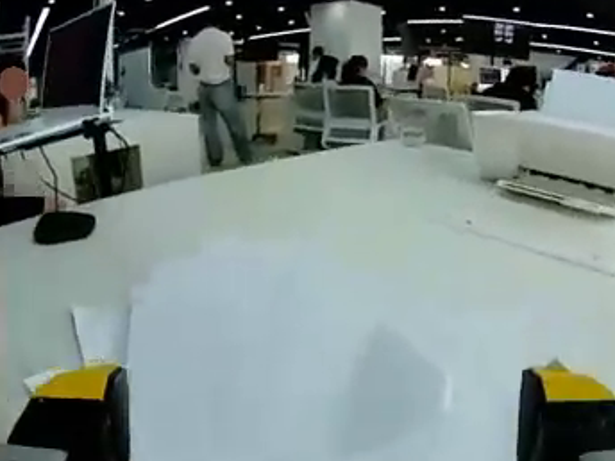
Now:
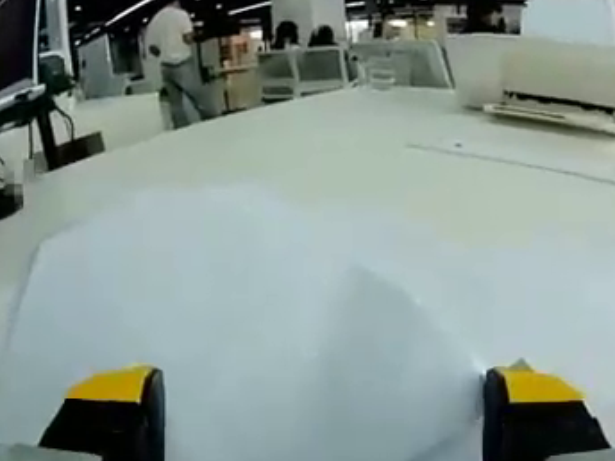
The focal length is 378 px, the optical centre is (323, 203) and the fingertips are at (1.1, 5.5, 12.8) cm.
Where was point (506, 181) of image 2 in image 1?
[500, 262]
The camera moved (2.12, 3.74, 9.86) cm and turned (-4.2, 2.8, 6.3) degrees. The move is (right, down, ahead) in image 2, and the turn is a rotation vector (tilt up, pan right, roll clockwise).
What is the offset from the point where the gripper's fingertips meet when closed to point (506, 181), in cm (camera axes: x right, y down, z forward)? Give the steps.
Same point in image 1: (500, 262)
Lens distortion: too large to triangulate
Depth ≈ 31.7 cm
Right of the camera ≈ 16.9 cm
Down from the camera ≈ -2.1 cm
Offset = (right, down, depth) − fingertips = (16.9, -2.1, 31.7) − (1.1, 5.5, 12.8) = (15.8, -7.6, 18.9) cm
Between the fingers? no
